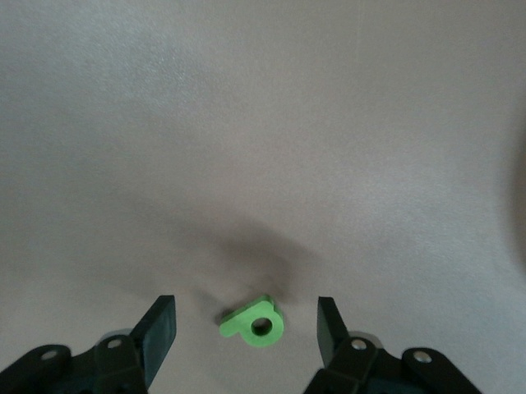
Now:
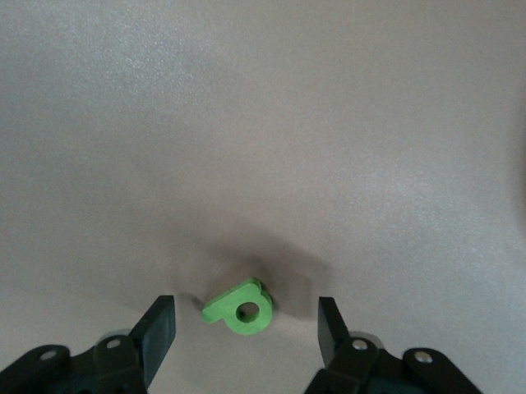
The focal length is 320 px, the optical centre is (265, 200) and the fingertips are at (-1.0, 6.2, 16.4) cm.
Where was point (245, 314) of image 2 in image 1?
[259, 329]
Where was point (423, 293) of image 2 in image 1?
[420, 291]
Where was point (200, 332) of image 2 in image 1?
[217, 343]
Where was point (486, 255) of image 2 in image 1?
[476, 254]
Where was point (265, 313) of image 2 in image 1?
[278, 328]
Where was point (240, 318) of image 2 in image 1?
[255, 332]
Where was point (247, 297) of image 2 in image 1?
[261, 313]
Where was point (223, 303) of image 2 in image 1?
[239, 318]
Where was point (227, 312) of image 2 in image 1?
[243, 326]
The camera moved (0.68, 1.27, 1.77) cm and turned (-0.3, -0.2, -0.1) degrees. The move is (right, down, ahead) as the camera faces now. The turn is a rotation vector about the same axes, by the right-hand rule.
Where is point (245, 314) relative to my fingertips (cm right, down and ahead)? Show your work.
Same point in image 1: (259, 329)
Lens distortion: small
Corrected for the turn = (259, 329) rotated by (0.3, 0.2, 0.1) degrees = (260, 327)
Shift in x = 260 - 245 = 15 px
Pixels from centre = 260 - 265 = -5 px
Depth = (focal length × move right - pixels from centre × move ahead) / shift = (320 × 0.68 - (-5) × 1.77) / 15 = (217.6 - (-8.85)) / 15 = 226.45 / 15 = 15.1 cm
Right of the camera = (x - centre x) × depth / focal length = (245 - 265) × 15.1 / 320 = -0.9 cm
Down from the camera = (y - centre y) × depth / focal length = (314 - 200) × 15.1 / 320 = 5.4 cm
From the fingertips = (right, down, depth) - fingertips = (-0.9, 5.4, 15.1) - (-1.0, 6.2, 16.4) = (0.1, -0.8, -1.3) cm
Would the fingertips close on that exact spot? yes
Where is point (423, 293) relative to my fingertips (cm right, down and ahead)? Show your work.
Same point in image 1: (420, 291)
Lens distortion: small
Corrected for the turn = (420, 291) rotated by (0.3, 0.2, 0.1) degrees = (421, 290)
Shift in y = 290 - 293 = -3 px, too small to triangulate
Depth by eye ≈ 15.9 cm
Right of the camera = (x - centre x) × depth / focal length = (423 - 265) × 15.9 / 320 = 7.9 cm
Down from the camera = (y - centre y) × depth / focal length = (293 - 200) × 15.9 / 320 = 4.6 cm
From the fingertips = (right, down, depth) - fingertips = (7.9, 4.6, 15.9) - (-1.0, 6.2, 16.4) = (8.9, -1.6, -0.5) cm
Would the fingertips close on that exact spot? no
